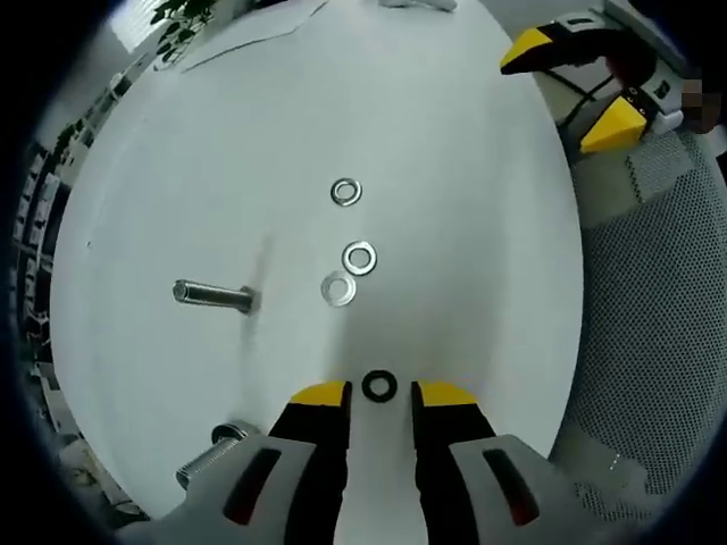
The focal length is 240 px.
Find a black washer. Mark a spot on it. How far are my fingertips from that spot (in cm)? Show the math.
Where the fingertips would meet: at (371, 369), depth: about 12.4 cm
Black washer: at (378, 385), depth: about 12.5 cm
Ahead = object depth - fingertip depth = 12.5 - 12.4 = 0.1 cm
Right of the fingertips: about 0.4 cm
Down from the fingertips: about 1.0 cm
Distance = sqrt(ahead^2 + right^2 + down^2) = sqrt(0.1^2 + 0.4^2 + 1.0^2) = 1.1 cm
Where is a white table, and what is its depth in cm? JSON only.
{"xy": [454, 170], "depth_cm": 14.3}
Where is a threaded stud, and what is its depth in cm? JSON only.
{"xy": [215, 295], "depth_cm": 9.4}
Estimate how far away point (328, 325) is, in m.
0.130
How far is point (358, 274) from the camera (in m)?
0.134
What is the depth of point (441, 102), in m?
0.153
